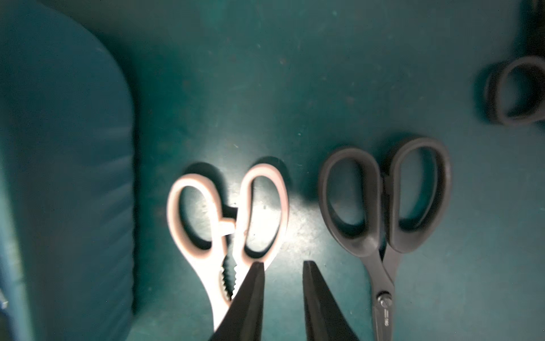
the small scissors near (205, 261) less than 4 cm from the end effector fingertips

no

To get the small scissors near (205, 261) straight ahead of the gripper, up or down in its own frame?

down

